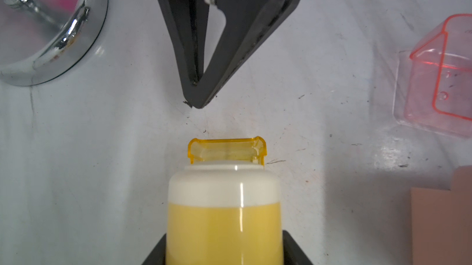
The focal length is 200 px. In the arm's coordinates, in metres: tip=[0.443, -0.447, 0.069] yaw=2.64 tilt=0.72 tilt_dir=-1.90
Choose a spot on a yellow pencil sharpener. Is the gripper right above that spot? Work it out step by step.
Yellow pencil sharpener: pixel (223, 201)
Where the gripper would land: (214, 238)
Error right in the picture ≈ 0.009 m
Error up in the picture ≈ 0.020 m
Picture right, in the arm's axes = (cos(yaw), sin(yaw)) = (cos(2.64), sin(2.64)) = (-0.877, 0.481)
Picture up, in the arm's axes = (-sin(yaw), cos(yaw)) = (-0.481, -0.877)
Move = error right × picture right + error up × picture up = 0.009 × (-0.877, 0.481) + 0.020 × (-0.481, -0.877) = (-0.018, -0.013) m
Goal = tip + move = (0.443, -0.447) + (-0.018, -0.013) = (0.425, -0.460) m
Length of the move = √((-0.018)² + (-0.013)²) = 0.022 m
Lined up (within 0.02 m)? 0.022 ≥ 0.02, so no
